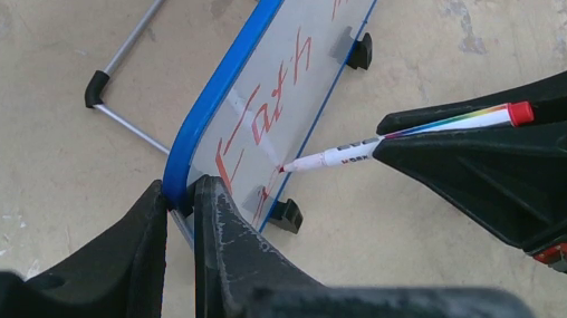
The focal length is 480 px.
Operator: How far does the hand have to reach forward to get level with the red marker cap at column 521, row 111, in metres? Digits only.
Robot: 0.052
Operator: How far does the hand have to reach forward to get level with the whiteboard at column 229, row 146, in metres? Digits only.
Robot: 0.013
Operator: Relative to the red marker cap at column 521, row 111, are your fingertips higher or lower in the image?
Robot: lower
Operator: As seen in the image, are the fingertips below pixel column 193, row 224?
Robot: no
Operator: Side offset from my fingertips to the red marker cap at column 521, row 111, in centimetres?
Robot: right: 13.8
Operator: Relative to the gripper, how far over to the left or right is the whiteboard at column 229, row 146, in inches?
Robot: right: 0.5
